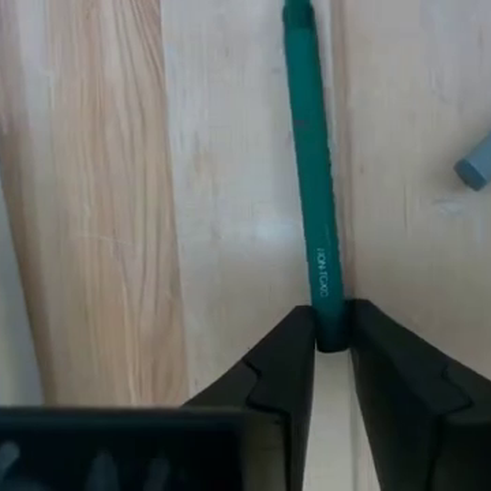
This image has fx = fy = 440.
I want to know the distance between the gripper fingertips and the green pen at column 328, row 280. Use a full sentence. The distance from the fingertips to the green pen at column 328, row 280 is 3.6 cm.
